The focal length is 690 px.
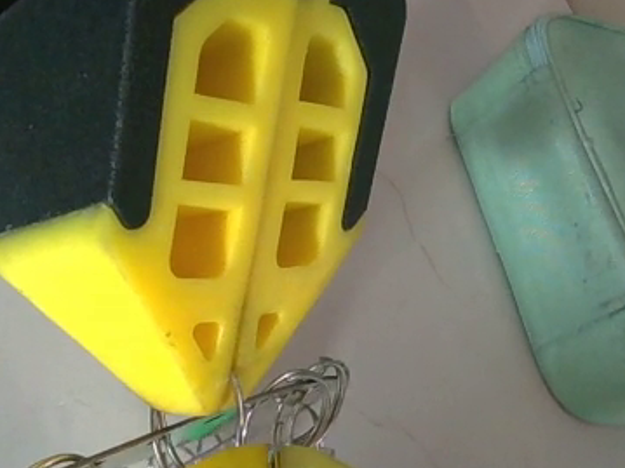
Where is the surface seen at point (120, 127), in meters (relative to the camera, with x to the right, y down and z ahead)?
(-0.022, -0.012, 0.077)

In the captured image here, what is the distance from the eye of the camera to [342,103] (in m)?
0.107

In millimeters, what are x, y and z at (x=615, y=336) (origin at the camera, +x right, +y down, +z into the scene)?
(162, 55, 378)

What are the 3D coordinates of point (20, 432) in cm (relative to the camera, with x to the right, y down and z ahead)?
(-11.7, 8.0, 26.5)

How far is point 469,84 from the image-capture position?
1.762 feet

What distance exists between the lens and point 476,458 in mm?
369

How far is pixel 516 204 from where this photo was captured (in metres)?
0.438

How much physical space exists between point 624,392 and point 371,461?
0.151 m

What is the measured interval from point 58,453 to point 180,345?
21.1cm

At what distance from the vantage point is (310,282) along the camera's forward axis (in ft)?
0.359

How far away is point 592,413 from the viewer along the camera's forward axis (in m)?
0.406

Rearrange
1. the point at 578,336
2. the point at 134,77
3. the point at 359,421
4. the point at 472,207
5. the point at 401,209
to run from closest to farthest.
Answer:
the point at 134,77 → the point at 359,421 → the point at 578,336 → the point at 401,209 → the point at 472,207

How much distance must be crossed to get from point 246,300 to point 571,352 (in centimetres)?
34.5

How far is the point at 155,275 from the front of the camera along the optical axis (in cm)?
8.5

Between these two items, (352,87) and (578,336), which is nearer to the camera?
(352,87)

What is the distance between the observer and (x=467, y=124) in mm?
478

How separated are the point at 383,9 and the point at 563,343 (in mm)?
340

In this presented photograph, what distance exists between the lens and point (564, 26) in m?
0.456

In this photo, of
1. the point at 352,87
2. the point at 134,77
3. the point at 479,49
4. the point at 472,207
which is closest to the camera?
the point at 134,77

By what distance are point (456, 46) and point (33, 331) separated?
1.330ft

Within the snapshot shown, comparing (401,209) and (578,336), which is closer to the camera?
(578,336)
